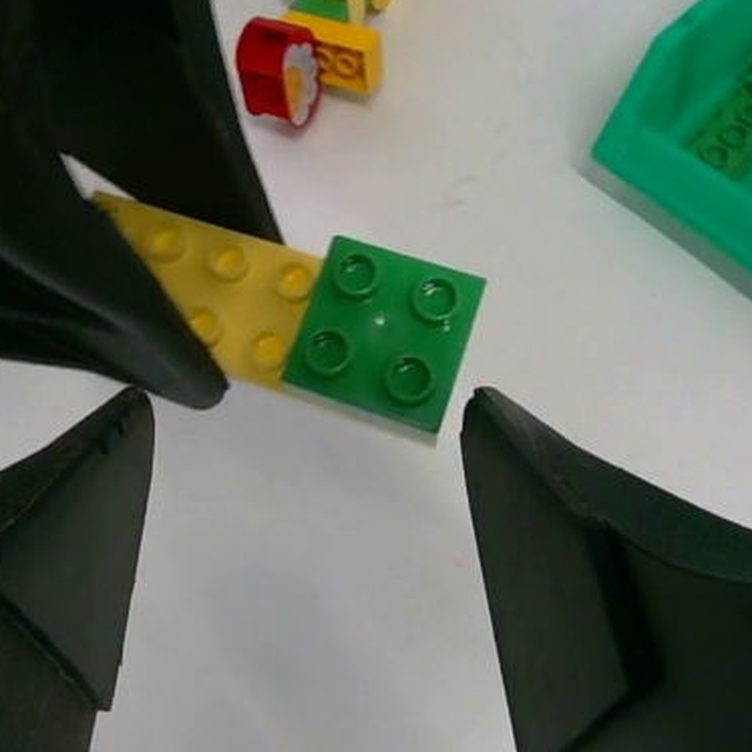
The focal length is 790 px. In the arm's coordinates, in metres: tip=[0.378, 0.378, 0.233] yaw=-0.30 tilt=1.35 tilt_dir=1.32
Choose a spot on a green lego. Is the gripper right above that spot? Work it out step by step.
Green lego: pixel (389, 328)
Going straight down, the gripper lands at: (309, 410)
Offset right in the image ≈ 0.016 m
Offset up in the image ≈ 0.015 m
Image right, in the arm's axes = (cos(yaw), sin(yaw)) = (cos(-0.30), sin(-0.30)) = (0.955, -0.296)
Image up, in the arm's axes = (-sin(yaw), cos(yaw)) = (0.296, 0.955)
Move = offset right * image right + offset up * image up = 0.016 * (0.955, -0.296) + 0.015 * (0.296, 0.955) = (0.020, 0.010) m
Target = tip + move = (0.378, 0.378) + (0.020, 0.010) = (0.398, 0.388) m
Length of the move = sqrt(0.020^2 + 0.010^2) = 0.022 m
Lined up (within 0.02 m)? 0.022 >= 0.02, so no
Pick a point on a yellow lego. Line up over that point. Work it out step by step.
Yellow lego: pixel (218, 288)
Going straight down, the gripper lands at: (309, 410)
Offset right in the image ≈ -0.023 m
Offset up in the image ≈ 0.035 m
Image right, in the arm's axes = (cos(yaw), sin(yaw)) = (cos(-0.30), sin(-0.30)) = (0.955, -0.296)
Image up, in the arm's axes = (-sin(yaw), cos(yaw)) = (0.296, 0.955)
Move = offset right * image right + offset up * image up = -0.023 * (0.955, -0.296) + 0.035 * (0.296, 0.955) = (-0.012, 0.040) m
Target = tip + move = (0.378, 0.378) + (-0.012, 0.040) = (0.366, 0.418) m
Length of the move = sqrt((-0.012)^2 + 0.040^2) = 0.042 m
Already lined up (within 0.02 m)? 0.042 >= 0.02, so no
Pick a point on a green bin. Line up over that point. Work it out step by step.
Green bin: pixel (670, 177)
Going straight down, the gripper lands at: (309, 410)
Offset right in the image ≈ 0.133 m
Offset up in the image ≈ 0.173 m
Image right, in the arm's axes = (cos(yaw), sin(yaw)) = (cos(-0.30), sin(-0.30)) = (0.955, -0.296)
Image up, in the arm's axes = (-sin(yaw), cos(yaw)) = (0.296, 0.955)
Move = offset right * image right + offset up * image up = 0.133 * (0.955, -0.296) + 0.173 * (0.296, 0.955) = (0.178, 0.126) m
Target = tip + move = (0.378, 0.378) + (0.178, 0.126) = (0.556, 0.504) m
Length of the move = sqrt(0.178^2 + 0.126^2) = 0.218 m
Already lined up (within 0.02 m)? 0.218 >= 0.02, so no
